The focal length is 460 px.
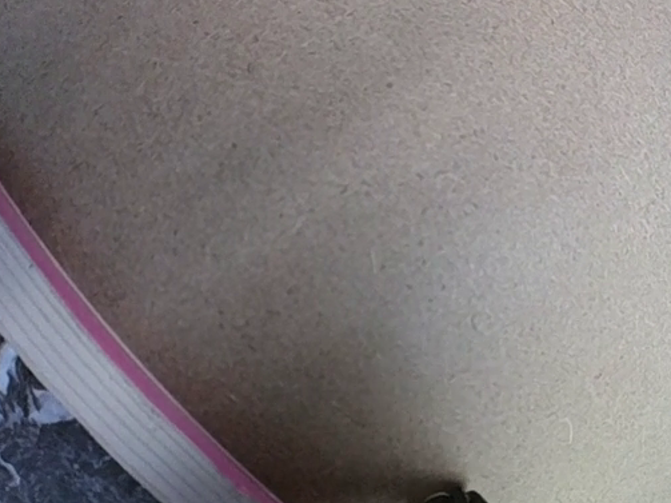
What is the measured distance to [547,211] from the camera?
0.084m

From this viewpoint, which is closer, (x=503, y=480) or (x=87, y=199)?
(x=87, y=199)

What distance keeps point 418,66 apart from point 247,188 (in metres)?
0.037

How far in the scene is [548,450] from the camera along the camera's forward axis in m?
0.094

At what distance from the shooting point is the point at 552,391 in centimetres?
9.2

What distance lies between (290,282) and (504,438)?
59 millimetres

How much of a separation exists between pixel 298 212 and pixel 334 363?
28 millimetres

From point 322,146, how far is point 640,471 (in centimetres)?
12.8

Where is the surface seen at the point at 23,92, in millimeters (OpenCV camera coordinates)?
(-56, -29, 66)

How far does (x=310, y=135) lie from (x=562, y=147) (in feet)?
0.165

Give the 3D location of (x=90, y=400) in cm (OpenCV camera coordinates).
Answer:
(-4.4, 2.6, 7.0)

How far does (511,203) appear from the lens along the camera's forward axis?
83 millimetres

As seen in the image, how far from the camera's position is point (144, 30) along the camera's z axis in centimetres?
6.7

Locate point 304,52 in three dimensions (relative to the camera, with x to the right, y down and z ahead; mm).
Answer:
(-5, -33, 72)

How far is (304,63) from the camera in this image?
0.072 metres

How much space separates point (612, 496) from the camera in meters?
0.103

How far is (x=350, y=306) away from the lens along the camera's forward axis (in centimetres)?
8.0

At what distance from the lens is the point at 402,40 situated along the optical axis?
7.4 centimetres

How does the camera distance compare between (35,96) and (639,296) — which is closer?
(35,96)

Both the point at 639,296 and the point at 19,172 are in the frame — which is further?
the point at 639,296

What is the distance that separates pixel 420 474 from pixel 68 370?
0.073 m
